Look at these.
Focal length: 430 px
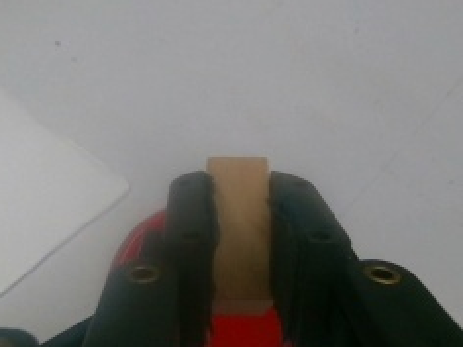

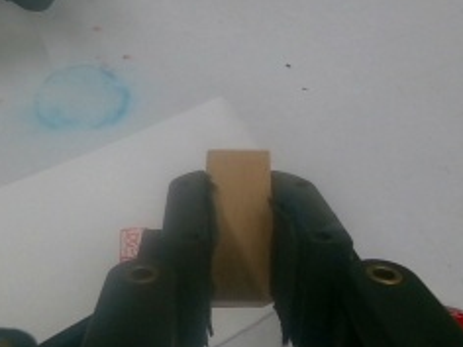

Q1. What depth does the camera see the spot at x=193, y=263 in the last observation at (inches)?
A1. 3.0 in

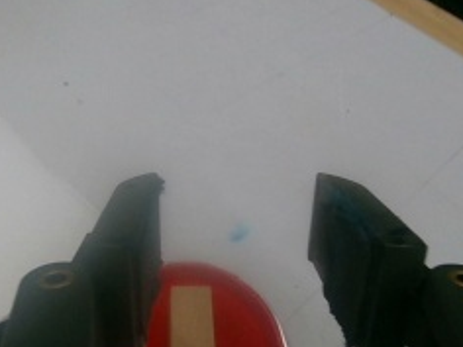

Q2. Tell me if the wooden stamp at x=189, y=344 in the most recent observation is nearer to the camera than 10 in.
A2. Yes

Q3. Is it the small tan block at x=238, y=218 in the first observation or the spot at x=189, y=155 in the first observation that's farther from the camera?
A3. The spot at x=189, y=155 in the first observation

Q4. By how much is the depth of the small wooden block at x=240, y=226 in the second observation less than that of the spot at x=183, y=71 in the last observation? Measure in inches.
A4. 7.5 in

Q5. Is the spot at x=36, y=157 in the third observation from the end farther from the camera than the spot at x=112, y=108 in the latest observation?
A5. No

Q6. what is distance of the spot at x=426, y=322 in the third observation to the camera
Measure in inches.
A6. 2.8 in

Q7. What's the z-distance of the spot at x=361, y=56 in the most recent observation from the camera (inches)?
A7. 13.4 in

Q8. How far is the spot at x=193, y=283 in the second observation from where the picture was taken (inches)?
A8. 3.0 in

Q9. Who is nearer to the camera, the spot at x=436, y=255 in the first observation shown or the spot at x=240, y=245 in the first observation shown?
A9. The spot at x=240, y=245 in the first observation shown

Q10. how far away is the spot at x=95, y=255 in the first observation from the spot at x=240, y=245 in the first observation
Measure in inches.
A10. 4.0 in

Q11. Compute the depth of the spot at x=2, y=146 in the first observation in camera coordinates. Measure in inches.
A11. 8.1 in

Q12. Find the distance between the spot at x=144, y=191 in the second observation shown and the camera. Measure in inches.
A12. 7.6 in

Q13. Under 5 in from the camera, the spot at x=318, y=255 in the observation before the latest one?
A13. Yes

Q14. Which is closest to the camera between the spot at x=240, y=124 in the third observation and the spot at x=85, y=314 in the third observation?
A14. The spot at x=85, y=314 in the third observation

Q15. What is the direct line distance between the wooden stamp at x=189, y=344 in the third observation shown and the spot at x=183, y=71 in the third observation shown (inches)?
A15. 7.7 in

